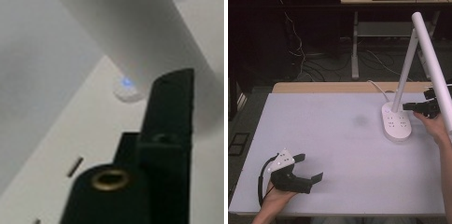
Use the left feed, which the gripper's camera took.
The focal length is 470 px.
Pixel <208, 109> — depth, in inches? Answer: About 5.5 in.
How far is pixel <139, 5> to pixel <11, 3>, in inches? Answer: About 7.6 in.
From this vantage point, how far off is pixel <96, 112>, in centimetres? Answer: About 17.1 cm.
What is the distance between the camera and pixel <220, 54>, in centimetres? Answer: About 15.7 cm.
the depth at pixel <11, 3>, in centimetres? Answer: About 28.0 cm.
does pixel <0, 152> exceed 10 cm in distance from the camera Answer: Yes.
